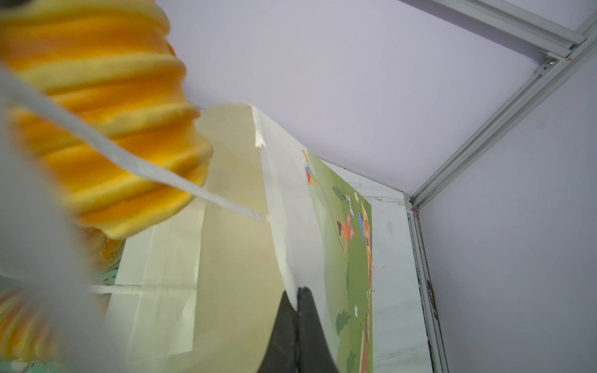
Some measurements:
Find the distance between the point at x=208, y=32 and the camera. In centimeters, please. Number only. 48.4
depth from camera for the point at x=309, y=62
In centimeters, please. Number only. 47.3
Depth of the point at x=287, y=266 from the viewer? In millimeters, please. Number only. 93
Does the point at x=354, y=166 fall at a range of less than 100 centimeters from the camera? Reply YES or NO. YES.
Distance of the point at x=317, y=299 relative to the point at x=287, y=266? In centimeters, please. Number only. 2.4
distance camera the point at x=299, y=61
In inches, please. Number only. 18.8
